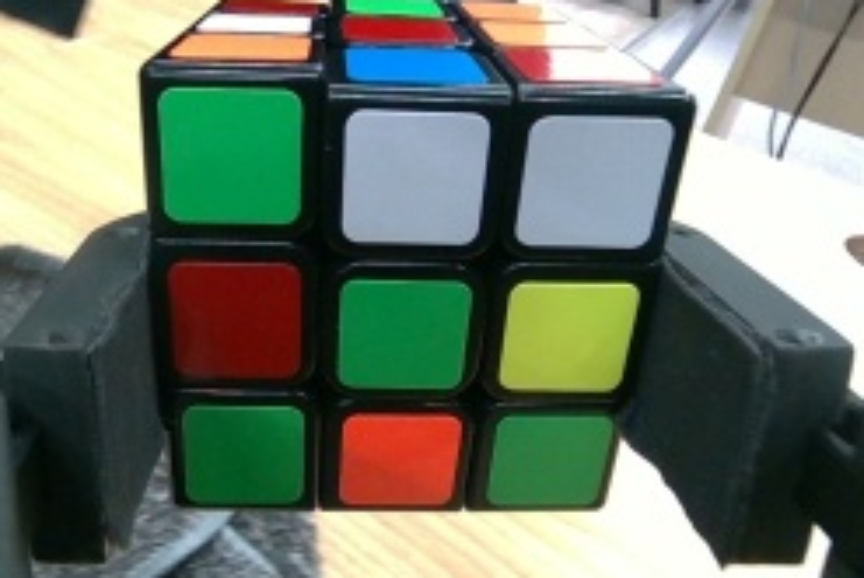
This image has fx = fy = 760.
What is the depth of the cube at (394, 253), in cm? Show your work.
Real size ≈ 5.6 cm
Opposite edges: (148, 253), (662, 253)
Apparent size = 662 - 148 = 514 px
Distance = focal length × real size / apparent size = 760 × 5.6 / 514 = 8.3 cm
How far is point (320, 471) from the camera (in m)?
0.093
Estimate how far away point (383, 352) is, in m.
0.086
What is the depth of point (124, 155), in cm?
38.7
